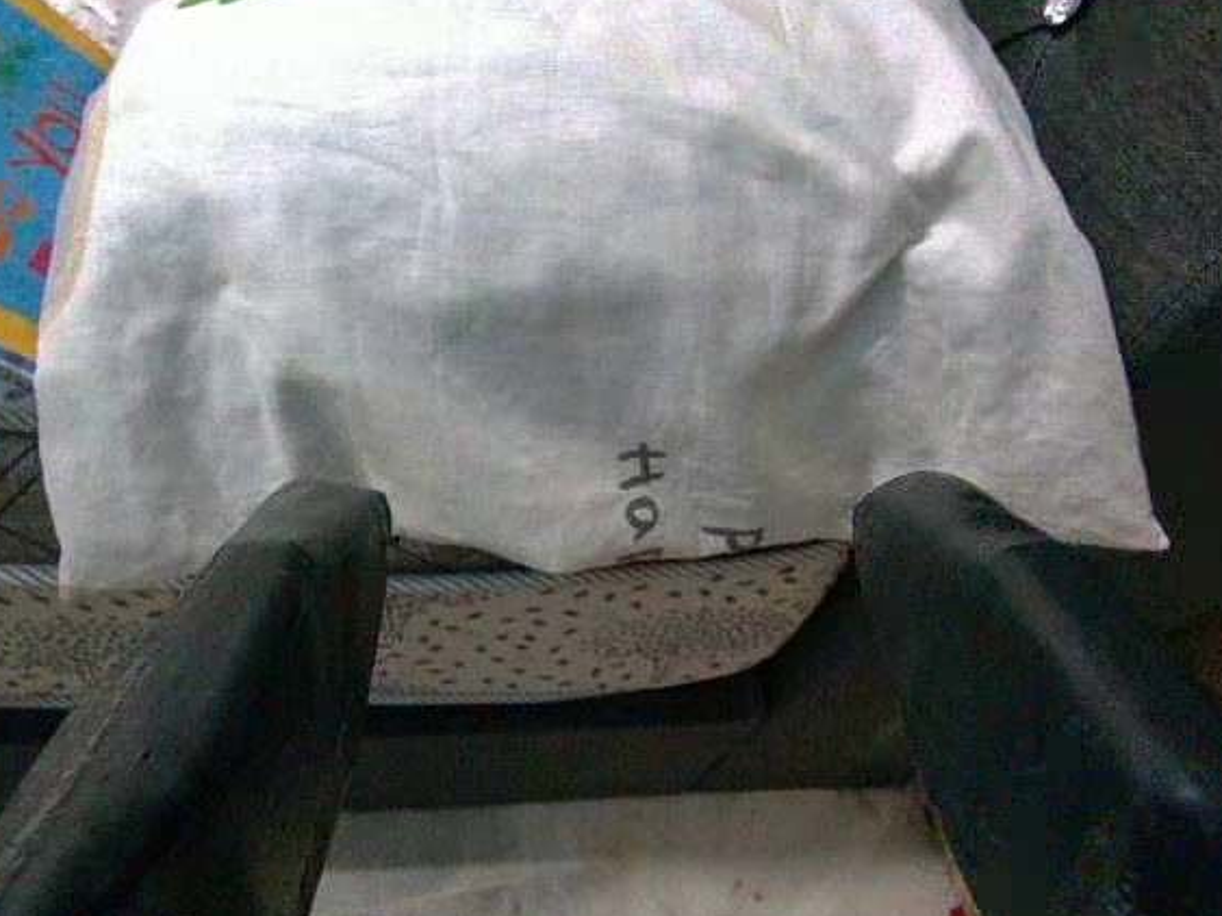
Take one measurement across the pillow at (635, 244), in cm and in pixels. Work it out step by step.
True size ≈ 31.8 cm
Opposite edges: (53, 268), (1075, 227)
Size in pixels = √((1075 - 53)² + (268 - 227)²) = 1023 px
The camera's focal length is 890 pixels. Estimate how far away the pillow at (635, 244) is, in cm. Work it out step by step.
Distance = focal length · true size / size in pixels = 890 · 31.8 / 1023 = 27.7 cm
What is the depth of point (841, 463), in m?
0.321
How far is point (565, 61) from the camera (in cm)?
25.5
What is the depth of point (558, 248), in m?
0.258
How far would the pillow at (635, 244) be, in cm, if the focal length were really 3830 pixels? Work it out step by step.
Distance = focal length · true size / size in pixels = 3830 · 31.8 / 1023 = 119.1 cm
